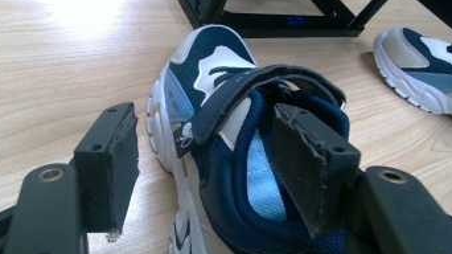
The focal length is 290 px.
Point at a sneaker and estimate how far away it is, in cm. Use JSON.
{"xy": [420, 61], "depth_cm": 32.7}
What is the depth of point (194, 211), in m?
0.146
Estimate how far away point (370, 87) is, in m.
0.340
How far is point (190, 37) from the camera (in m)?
0.218
